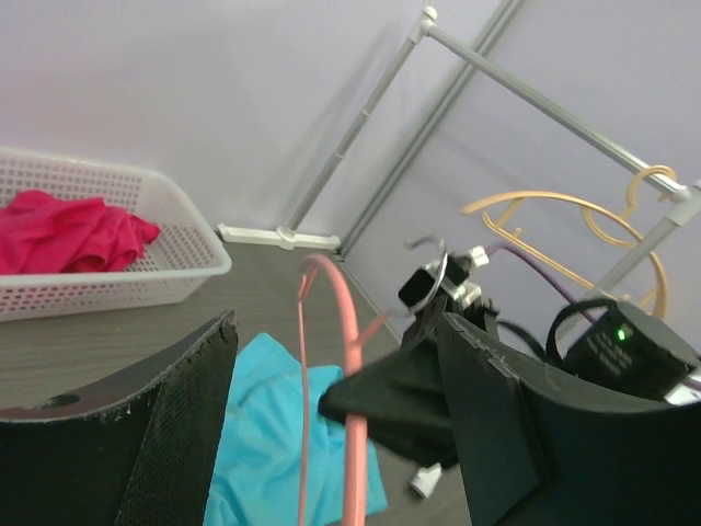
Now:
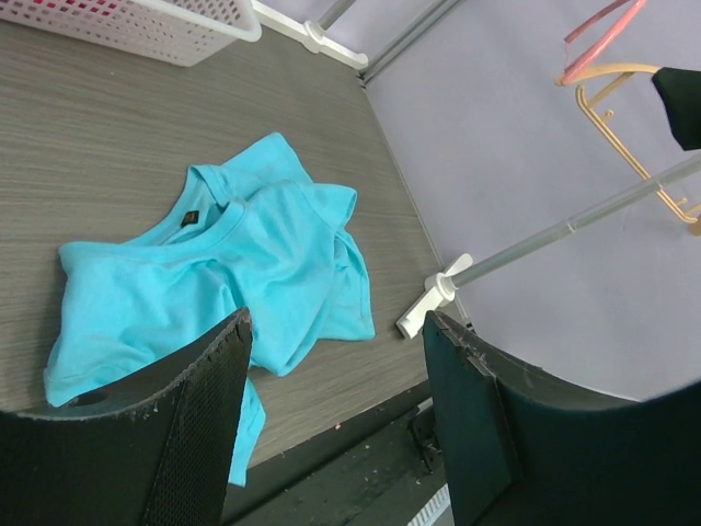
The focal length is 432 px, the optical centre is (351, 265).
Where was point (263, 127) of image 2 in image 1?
[250, 331]
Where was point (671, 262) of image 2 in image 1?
hidden
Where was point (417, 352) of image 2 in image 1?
[441, 509]
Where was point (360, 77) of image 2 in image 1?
[337, 253]
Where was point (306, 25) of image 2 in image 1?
[278, 231]
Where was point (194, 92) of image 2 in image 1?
[187, 321]
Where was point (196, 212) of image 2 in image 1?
hidden
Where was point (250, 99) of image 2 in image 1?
[236, 309]
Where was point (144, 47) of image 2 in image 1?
[141, 301]
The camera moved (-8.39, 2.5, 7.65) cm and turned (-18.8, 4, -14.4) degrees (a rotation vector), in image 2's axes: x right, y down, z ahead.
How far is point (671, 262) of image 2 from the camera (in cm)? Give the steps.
In image 1: hidden, so can't triangulate
Depth by eye ≈ 72.6 cm
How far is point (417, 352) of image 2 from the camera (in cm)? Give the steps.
In image 1: (441, 509)
Lens distortion: small
With the camera's turn undone = (441, 509) rotated by (18.8, -4, 14.4) degrees = (362, 355)
Shift in x = 362 - 417 = -55 px
Pixels from centre = 362 - 351 = 11 px
Depth = (focal length × move right - pixels from centre × move ahead) / shift = (432 × (-8.39) - 11 × 7.65) / (-55) = (-3624.48 - 84.15) / (-55) = -3708.63 / (-55) = 67.4 cm
